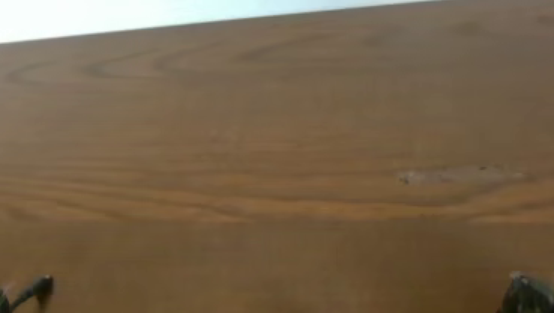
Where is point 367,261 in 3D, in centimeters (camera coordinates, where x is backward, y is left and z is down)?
(-29.8, -5.4, 6.3)

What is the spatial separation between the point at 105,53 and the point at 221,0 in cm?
15.8

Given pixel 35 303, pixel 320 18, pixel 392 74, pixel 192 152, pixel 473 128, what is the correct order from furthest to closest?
pixel 320 18, pixel 392 74, pixel 192 152, pixel 473 128, pixel 35 303

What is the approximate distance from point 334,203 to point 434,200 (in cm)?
6.5

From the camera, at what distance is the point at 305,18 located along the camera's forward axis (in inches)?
22.43

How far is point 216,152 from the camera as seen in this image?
0.40 metres

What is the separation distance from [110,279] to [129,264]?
1.6cm

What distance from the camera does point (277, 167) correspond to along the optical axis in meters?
0.37

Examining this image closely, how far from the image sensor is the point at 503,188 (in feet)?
1.07

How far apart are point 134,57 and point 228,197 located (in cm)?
28.3

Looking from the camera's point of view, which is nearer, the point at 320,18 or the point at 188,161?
the point at 188,161

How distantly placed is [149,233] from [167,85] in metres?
0.21

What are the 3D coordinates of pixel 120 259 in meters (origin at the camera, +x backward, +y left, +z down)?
(-0.323, 0.106, 0.070)

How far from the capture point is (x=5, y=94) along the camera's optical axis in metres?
0.54

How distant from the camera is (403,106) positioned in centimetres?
41.2

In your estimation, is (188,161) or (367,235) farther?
(188,161)

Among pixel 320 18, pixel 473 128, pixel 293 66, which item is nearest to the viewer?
pixel 473 128

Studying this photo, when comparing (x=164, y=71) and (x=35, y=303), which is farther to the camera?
(x=164, y=71)

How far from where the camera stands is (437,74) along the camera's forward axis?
44.0cm

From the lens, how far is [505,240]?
0.970ft

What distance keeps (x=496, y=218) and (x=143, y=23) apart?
0.51 metres

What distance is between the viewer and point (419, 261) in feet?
0.96

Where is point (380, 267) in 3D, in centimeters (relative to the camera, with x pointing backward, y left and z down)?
(-29.3, -6.1, 6.5)
